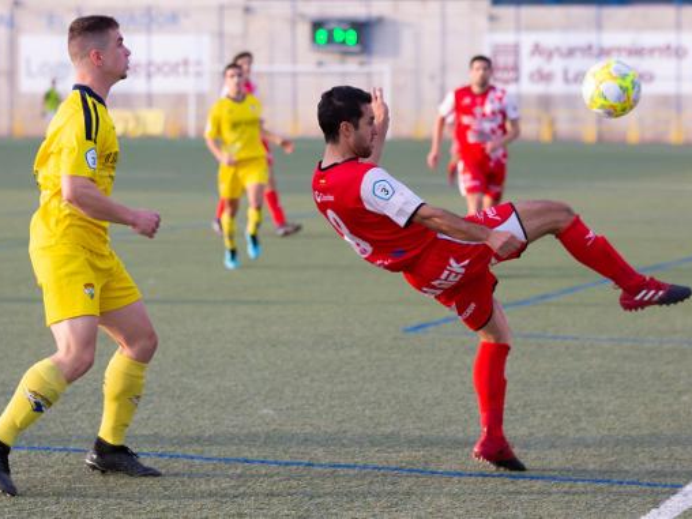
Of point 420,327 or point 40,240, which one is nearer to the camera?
point 40,240

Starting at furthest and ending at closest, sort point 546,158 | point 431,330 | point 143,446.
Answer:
point 546,158, point 431,330, point 143,446

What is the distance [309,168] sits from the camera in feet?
203

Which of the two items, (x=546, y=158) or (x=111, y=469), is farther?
(x=546, y=158)

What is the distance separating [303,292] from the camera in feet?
78.7

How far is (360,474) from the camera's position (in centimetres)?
1205

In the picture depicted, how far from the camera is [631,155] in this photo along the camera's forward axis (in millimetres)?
71799

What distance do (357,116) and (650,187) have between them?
126 feet

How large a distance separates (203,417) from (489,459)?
2536 millimetres

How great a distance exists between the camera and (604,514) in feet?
35.4

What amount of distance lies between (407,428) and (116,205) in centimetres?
339

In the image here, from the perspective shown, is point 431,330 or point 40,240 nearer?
point 40,240

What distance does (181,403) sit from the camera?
14979 mm

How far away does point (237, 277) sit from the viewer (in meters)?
26.1

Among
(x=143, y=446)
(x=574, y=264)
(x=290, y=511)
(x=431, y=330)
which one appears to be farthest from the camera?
(x=574, y=264)

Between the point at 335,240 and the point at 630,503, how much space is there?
2167 centimetres

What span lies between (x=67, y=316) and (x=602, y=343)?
8146 millimetres

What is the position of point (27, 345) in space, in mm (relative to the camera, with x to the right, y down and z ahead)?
(-2170, 585, 18570)

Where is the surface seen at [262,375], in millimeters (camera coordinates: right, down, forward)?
(-511, 706, 16587)

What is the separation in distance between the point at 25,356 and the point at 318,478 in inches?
244

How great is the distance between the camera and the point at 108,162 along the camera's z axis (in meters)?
11.6

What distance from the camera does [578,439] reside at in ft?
43.9

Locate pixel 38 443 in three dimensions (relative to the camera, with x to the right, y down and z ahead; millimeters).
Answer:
(-1488, 891, 13186)
